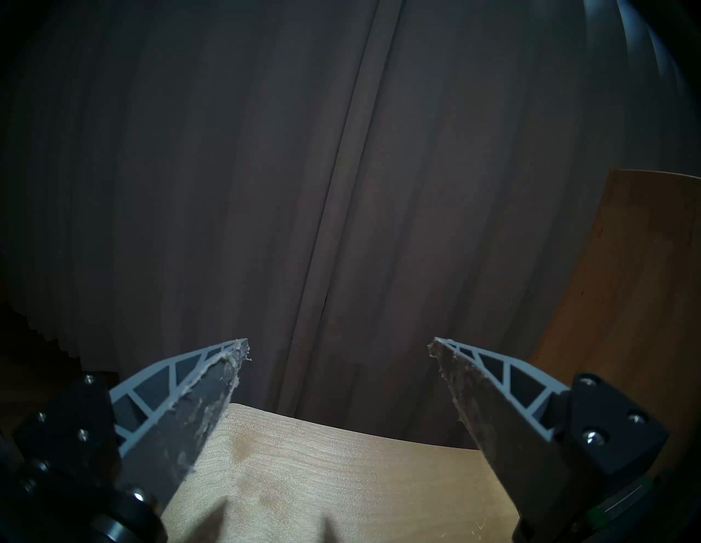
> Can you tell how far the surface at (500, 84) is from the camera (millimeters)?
Roughly 694 mm.
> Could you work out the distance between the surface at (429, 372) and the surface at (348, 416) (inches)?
About 14.2 in, straight-line.
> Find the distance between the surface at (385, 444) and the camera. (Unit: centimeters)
The depth is 31.1 cm.
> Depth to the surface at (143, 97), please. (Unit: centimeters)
The surface at (143, 97) sits about 68.7 cm away.
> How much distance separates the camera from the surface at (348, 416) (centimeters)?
About 100.3 cm from the camera.
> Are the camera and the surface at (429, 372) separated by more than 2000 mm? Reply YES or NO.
NO
